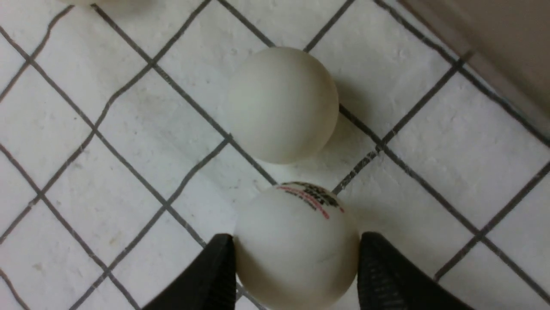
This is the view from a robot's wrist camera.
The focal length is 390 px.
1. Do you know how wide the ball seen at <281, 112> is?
1.5in
